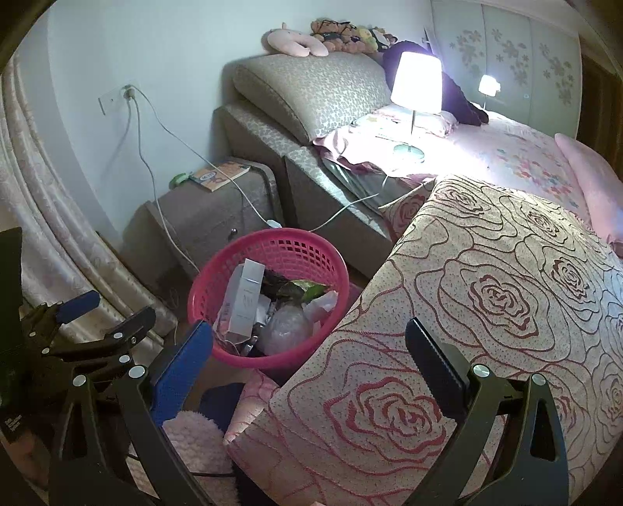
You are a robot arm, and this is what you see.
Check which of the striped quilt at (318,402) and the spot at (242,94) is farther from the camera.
Not in the image.
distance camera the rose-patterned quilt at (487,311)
15.4 cm.
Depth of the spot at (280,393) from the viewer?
14.2 cm.
